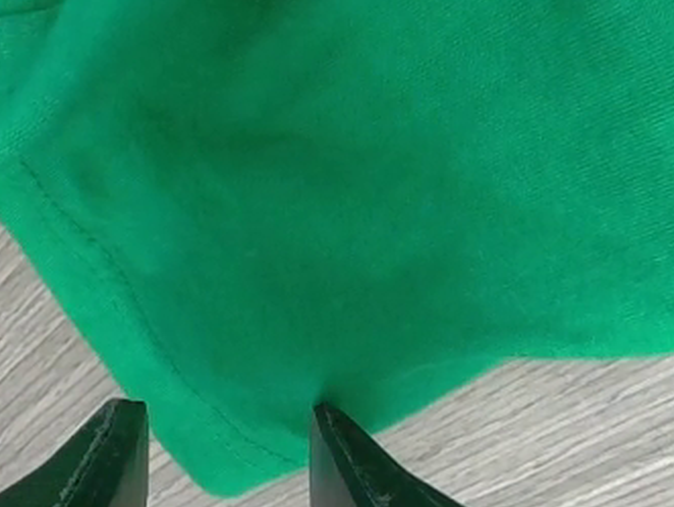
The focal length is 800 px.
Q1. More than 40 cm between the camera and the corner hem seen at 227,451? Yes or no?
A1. No

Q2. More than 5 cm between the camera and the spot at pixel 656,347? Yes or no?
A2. Yes

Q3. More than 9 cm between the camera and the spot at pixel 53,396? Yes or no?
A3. Yes

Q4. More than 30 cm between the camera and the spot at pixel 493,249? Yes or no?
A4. No

